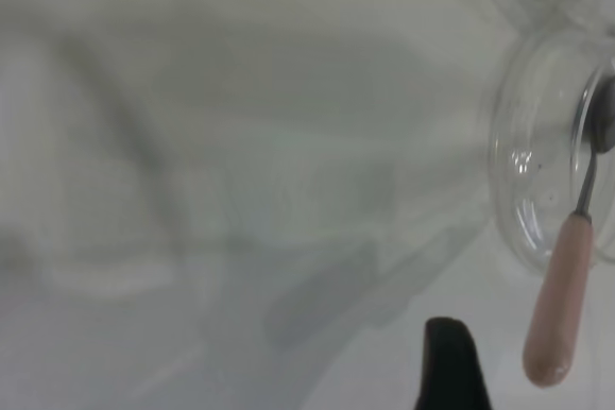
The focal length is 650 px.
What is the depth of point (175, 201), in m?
0.14
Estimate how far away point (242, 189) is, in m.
0.15
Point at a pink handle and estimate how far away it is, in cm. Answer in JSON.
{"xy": [550, 340], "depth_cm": 14.9}
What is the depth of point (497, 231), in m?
0.22
